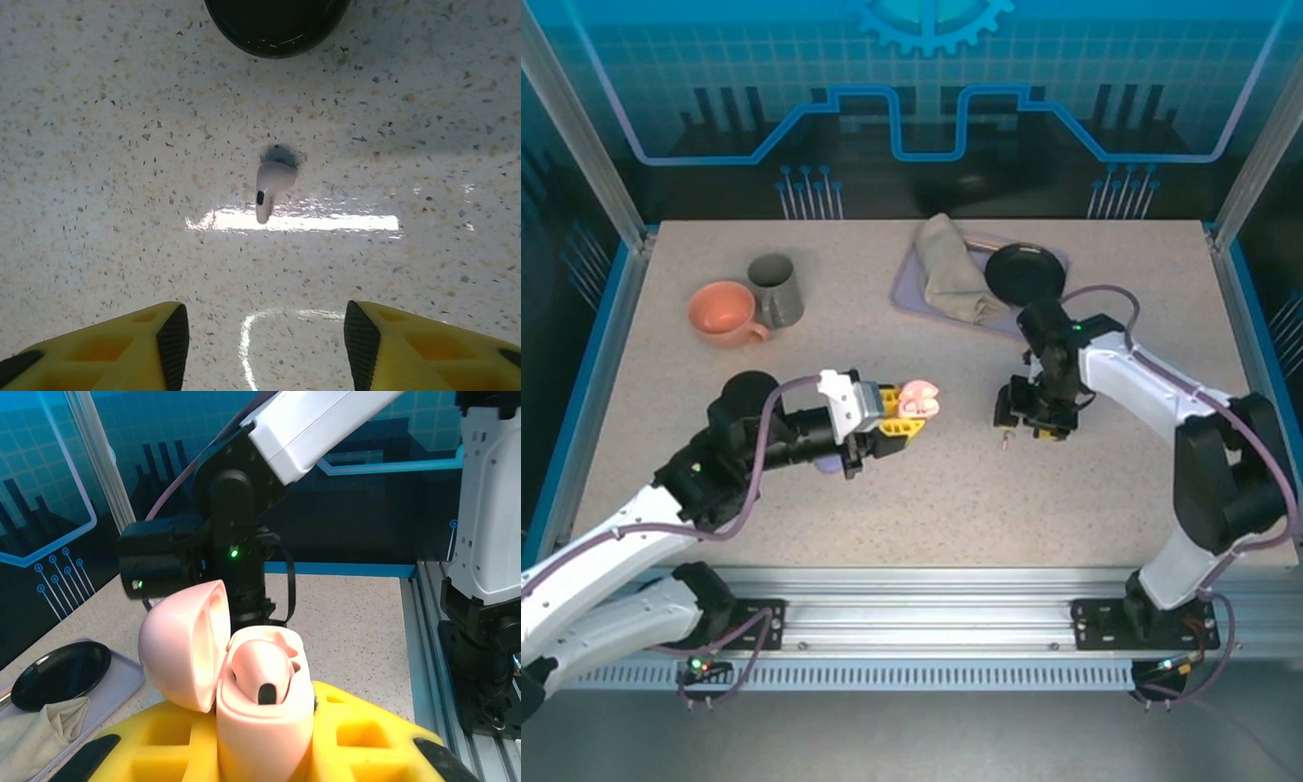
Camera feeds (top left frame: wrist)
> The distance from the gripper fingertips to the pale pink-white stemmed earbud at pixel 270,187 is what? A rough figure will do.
Roughly 6 cm.
